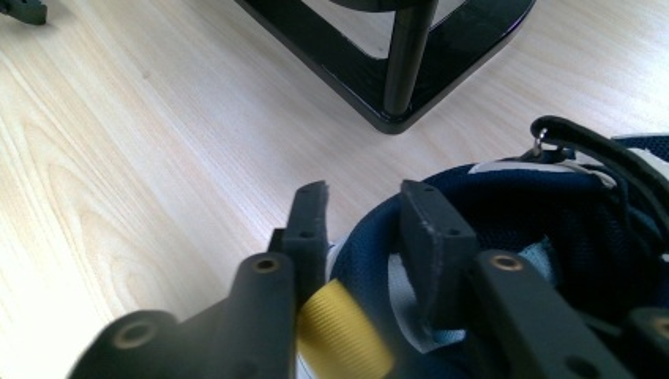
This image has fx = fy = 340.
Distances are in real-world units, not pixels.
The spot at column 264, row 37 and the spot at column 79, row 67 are 13.3 cm apart.
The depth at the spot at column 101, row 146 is 21.6 cm.
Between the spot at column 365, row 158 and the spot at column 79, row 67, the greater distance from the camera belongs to the spot at column 79, row 67.
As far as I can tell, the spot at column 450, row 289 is 7.5 cm from the camera.
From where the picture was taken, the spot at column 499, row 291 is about 6.0 cm away.
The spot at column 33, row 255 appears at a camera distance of 19.2 cm.
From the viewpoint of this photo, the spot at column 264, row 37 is 24.1 cm away.
